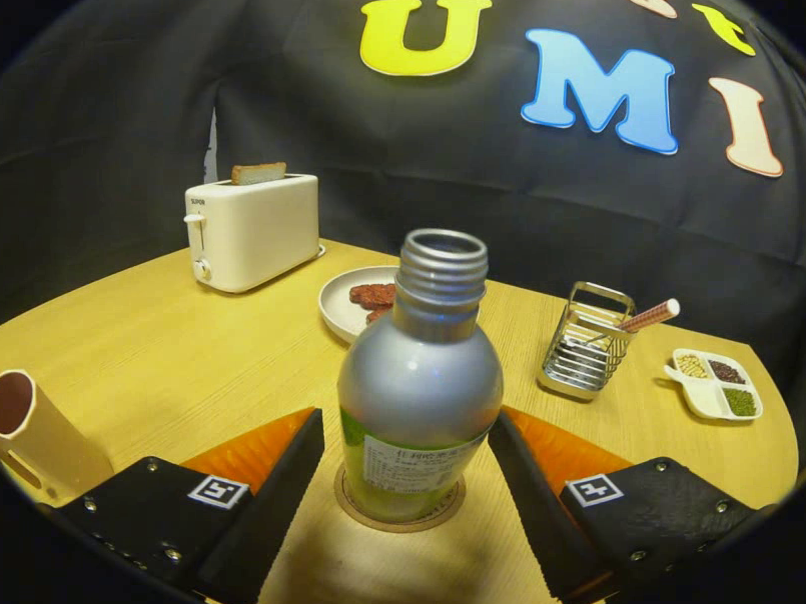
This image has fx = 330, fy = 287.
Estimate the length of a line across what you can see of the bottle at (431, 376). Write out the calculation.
Real size ≈ 5.5 cm
Edges: (339, 376), (502, 376)
Size in pixels = 502 - 339 = 163 px
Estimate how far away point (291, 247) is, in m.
0.517
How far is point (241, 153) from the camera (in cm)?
80.5
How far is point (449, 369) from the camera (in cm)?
9.6
